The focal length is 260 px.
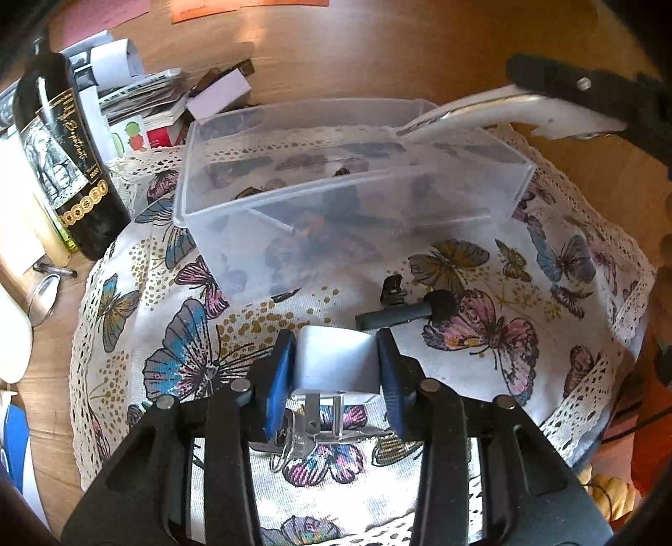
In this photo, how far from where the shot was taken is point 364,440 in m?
0.104

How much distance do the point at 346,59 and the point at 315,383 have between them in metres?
0.399

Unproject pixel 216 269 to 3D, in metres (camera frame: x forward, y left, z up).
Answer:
(0.119, 0.059, 0.001)

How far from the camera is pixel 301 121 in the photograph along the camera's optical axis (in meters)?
0.246

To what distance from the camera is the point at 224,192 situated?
22.2cm

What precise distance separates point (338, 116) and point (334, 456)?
29.9 cm

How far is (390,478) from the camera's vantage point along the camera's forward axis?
9.1 centimetres

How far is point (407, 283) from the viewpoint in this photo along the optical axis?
0.165 metres

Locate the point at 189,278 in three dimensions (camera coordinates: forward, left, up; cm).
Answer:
(15.7, 10.1, -0.5)

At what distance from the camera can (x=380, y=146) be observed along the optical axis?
301 mm

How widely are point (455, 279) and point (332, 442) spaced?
0.437 feet

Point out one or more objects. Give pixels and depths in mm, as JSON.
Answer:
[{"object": "bin", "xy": [336, 201], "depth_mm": 115}, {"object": "charger", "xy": [336, 363], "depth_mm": 102}]

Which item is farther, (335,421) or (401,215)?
(401,215)

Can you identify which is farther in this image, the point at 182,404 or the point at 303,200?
the point at 303,200

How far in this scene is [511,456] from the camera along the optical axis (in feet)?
0.141

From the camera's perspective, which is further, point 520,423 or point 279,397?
point 279,397

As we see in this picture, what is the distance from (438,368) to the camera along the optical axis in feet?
0.425

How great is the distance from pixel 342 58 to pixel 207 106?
20.7 cm
